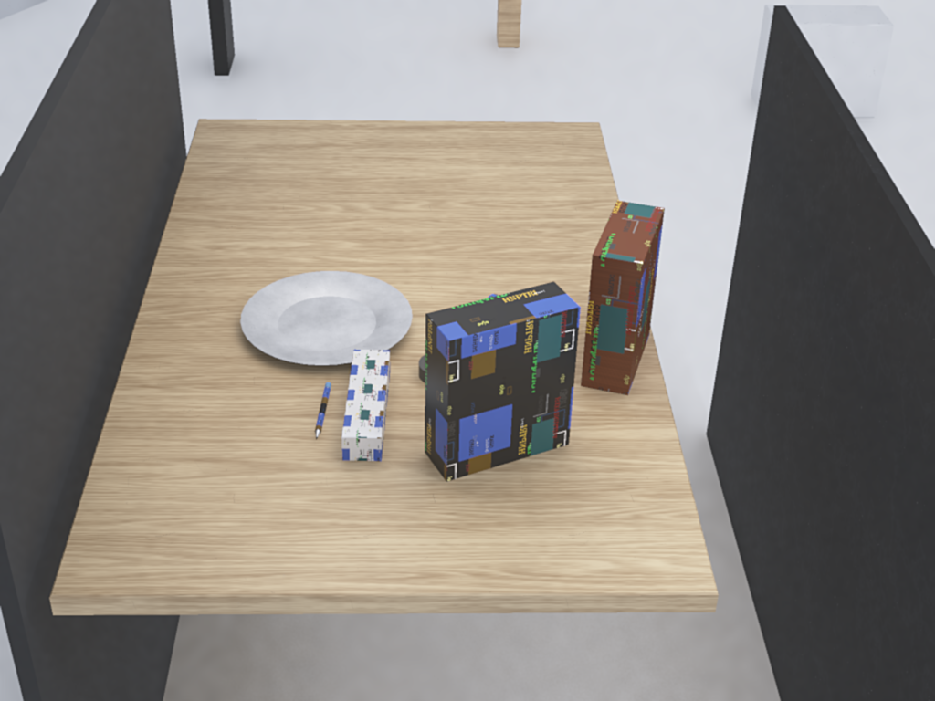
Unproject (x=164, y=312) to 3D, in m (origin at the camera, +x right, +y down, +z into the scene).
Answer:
(-0.418, -0.052, 1.868)

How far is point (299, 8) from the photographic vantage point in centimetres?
477.0

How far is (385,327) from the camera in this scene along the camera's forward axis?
1.834 metres

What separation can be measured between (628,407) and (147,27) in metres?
0.966

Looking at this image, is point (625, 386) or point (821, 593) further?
point (821, 593)

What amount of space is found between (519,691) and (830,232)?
906 mm

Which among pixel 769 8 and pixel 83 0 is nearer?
pixel 769 8

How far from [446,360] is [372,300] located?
42.0cm

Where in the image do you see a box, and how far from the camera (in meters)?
(366, 405), 1.644 meters

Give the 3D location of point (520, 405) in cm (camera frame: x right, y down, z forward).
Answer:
(6.1, 6.4, 157.4)

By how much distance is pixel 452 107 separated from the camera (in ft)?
13.537

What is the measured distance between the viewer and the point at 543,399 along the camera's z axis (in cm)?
158.7

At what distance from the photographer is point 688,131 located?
4023mm

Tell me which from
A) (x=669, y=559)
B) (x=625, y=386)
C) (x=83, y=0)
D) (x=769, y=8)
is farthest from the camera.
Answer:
(x=83, y=0)

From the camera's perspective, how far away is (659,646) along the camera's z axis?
2.338 metres

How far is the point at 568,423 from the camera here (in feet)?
5.343

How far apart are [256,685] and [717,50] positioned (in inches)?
119.07

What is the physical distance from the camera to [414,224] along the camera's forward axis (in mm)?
2085
